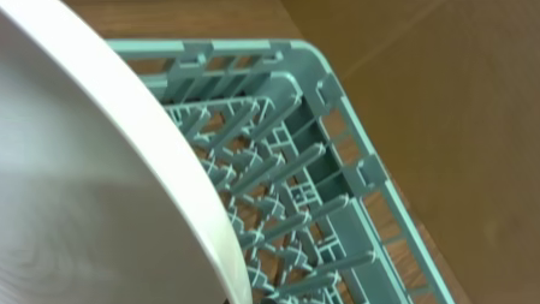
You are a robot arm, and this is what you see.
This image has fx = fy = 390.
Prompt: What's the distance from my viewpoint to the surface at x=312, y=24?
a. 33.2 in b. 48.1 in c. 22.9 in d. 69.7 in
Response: c. 22.9 in

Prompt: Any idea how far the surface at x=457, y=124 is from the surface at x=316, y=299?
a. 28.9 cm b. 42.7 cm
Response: a. 28.9 cm

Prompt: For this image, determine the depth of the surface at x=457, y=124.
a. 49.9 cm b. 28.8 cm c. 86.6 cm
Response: a. 49.9 cm

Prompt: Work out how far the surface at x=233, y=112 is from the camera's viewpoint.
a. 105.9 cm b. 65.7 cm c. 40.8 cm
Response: c. 40.8 cm

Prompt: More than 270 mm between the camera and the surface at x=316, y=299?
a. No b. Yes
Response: b. Yes

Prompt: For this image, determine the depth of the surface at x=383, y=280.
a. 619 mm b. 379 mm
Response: b. 379 mm

